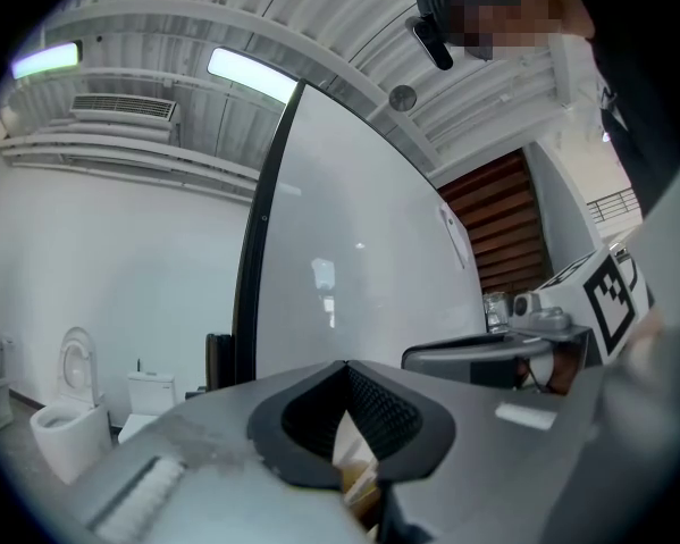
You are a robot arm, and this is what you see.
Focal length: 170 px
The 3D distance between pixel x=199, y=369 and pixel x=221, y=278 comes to 899 millimeters.
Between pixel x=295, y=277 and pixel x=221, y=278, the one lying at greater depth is pixel x=221, y=278.
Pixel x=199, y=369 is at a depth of 1185 millimeters.
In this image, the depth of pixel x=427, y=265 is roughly 391 millimeters.
